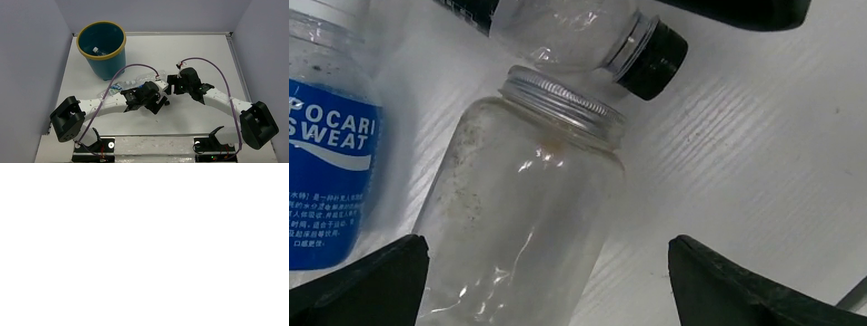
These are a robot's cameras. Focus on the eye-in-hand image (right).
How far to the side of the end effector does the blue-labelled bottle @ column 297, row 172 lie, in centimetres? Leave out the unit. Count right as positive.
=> -9.0
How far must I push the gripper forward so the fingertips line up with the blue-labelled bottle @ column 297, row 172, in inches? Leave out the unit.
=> 0.8
